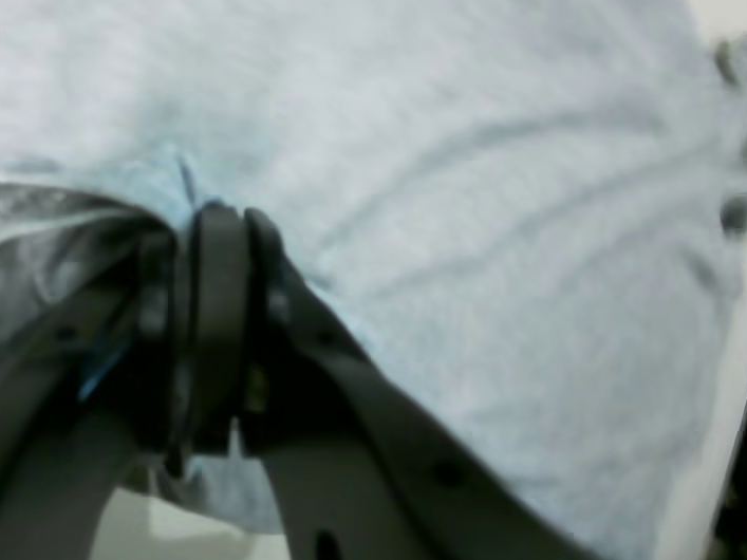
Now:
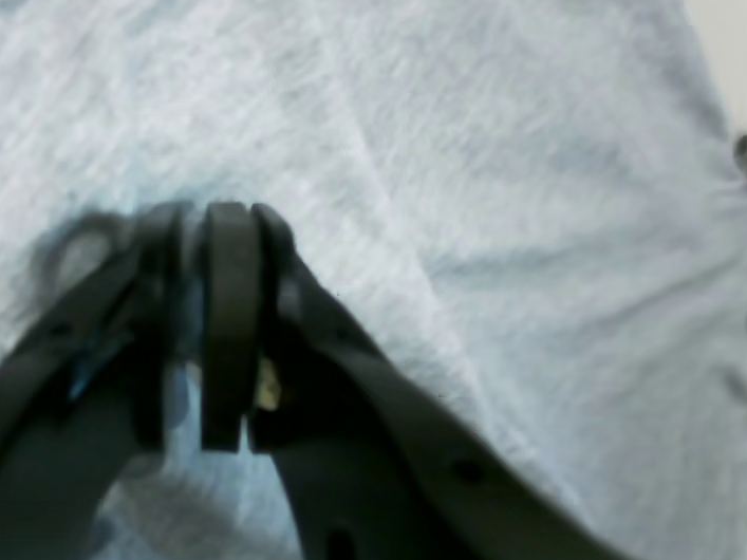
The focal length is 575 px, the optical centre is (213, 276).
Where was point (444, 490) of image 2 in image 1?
on the gripper
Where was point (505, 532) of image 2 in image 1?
on the gripper
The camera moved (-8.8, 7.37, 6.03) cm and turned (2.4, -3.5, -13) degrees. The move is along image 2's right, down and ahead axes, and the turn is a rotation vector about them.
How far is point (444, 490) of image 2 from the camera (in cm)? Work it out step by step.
In image 1: it moves with the camera, so can't triangulate
Depth ≈ 6.0 cm
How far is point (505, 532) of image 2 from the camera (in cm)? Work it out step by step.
In image 1: it moves with the camera, so can't triangulate
Depth ≈ 5.5 cm
